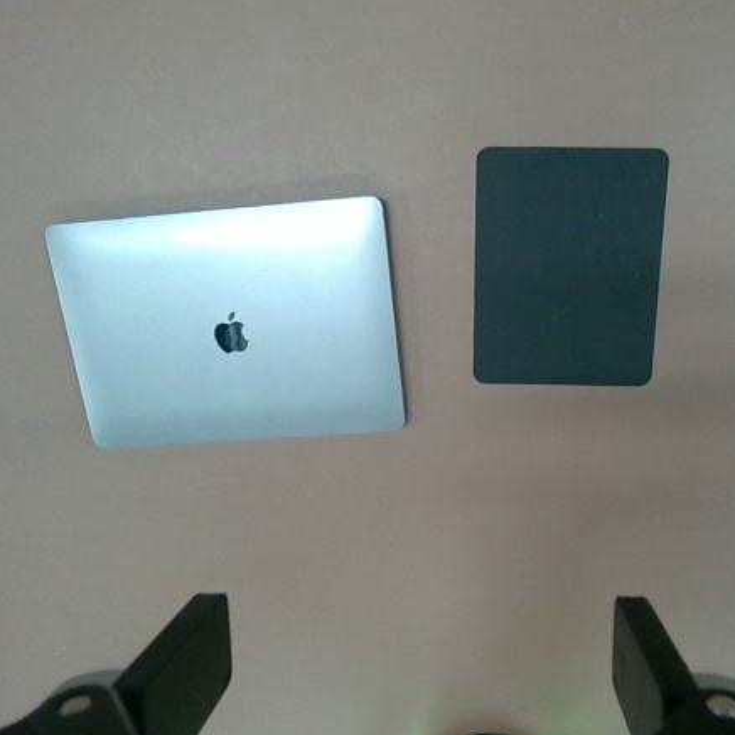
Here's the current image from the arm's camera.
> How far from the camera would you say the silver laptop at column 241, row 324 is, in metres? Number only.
0.595
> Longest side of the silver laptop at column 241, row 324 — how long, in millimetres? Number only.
307
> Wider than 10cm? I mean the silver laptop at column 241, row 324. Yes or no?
Yes.
